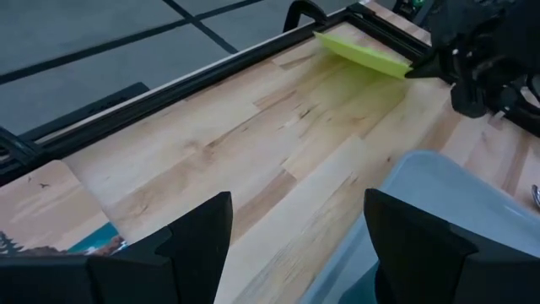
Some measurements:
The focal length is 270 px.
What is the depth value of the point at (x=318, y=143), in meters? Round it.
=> Looks like 0.46 meters.
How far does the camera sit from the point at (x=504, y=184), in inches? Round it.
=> Close to 19 inches.
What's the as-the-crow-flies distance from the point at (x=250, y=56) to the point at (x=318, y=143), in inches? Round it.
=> roughly 9 inches
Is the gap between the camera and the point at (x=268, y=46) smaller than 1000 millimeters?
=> Yes.
